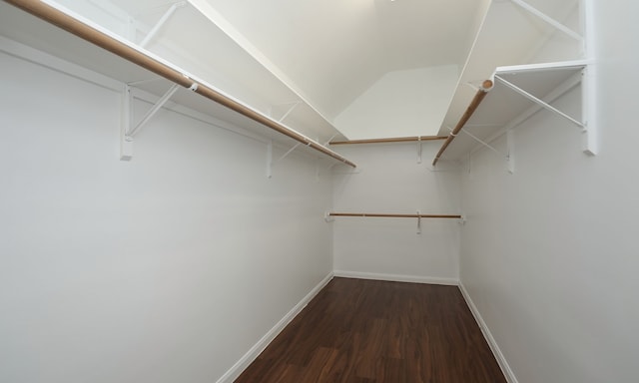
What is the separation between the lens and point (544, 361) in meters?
1.33

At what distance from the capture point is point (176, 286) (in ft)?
4.48

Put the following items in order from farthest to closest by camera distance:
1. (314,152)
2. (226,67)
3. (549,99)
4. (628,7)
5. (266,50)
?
(314,152) > (266,50) > (226,67) > (549,99) > (628,7)

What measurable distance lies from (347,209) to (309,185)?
113 centimetres

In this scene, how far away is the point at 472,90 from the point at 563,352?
5.60ft

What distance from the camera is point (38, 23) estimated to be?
69cm

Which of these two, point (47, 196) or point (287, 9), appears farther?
point (287, 9)

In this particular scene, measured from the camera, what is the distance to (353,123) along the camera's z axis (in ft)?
13.2

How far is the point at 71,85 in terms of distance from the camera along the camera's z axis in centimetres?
95

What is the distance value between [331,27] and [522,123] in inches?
62.7

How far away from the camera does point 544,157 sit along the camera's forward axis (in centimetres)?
135

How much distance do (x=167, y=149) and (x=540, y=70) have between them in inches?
65.1

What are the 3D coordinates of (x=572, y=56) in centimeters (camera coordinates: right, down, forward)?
(106, -57, 113)

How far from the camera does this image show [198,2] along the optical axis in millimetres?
1372

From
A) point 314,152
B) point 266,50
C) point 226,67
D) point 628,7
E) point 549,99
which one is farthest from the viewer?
point 314,152

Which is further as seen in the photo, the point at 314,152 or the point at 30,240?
the point at 314,152

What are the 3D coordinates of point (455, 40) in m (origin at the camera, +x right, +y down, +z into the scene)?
(1.50, -1.66, 2.95)

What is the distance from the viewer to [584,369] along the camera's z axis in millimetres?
1034

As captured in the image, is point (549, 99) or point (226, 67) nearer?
point (549, 99)

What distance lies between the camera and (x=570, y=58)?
114 cm

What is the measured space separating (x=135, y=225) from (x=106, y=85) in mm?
575

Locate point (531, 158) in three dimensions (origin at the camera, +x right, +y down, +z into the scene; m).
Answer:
(1.18, -0.19, 1.49)

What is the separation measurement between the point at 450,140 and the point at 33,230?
8.14 feet
